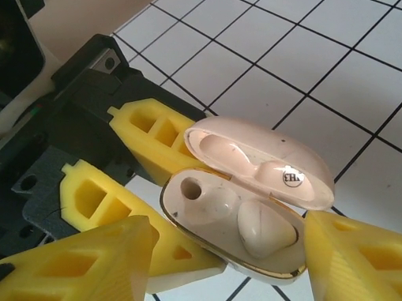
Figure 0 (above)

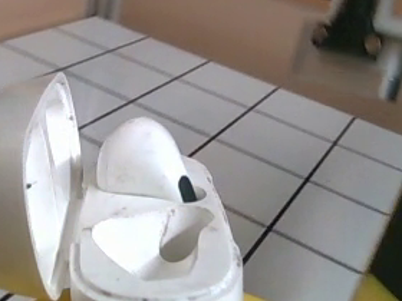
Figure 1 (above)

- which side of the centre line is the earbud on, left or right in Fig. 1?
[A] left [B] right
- A
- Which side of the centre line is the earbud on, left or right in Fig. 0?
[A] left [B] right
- B
